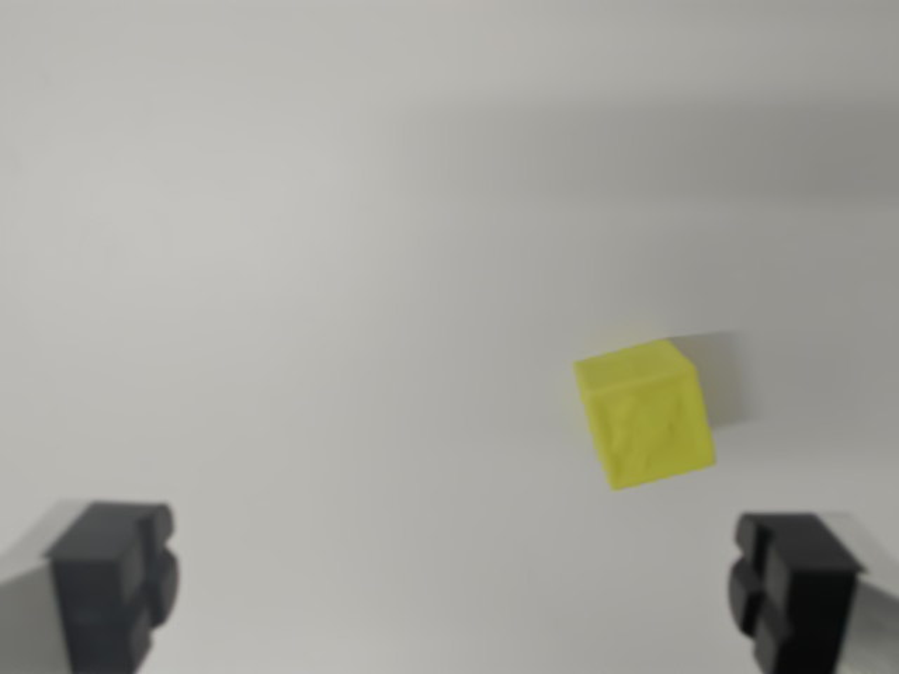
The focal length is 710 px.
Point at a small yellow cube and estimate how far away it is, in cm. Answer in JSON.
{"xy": [641, 393], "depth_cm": 35.1}
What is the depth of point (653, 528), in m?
0.423
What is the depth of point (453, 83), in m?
0.363
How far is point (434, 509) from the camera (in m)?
0.424
